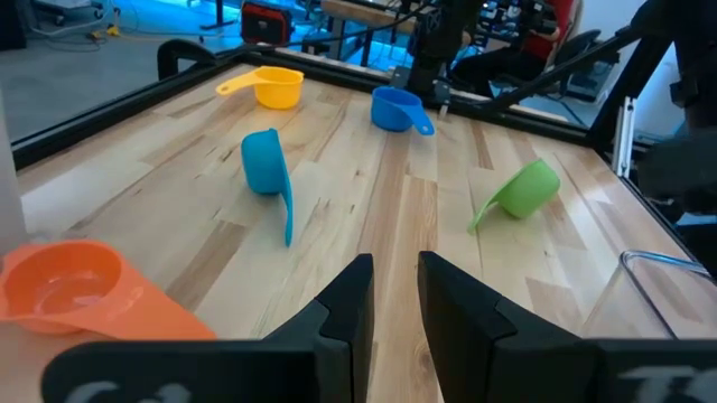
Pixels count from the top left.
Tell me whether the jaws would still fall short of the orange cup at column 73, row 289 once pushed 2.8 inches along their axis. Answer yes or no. Yes.
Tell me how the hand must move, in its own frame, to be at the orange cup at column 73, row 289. 20 centimetres left, 8 centimetres down and 11 centimetres forward.
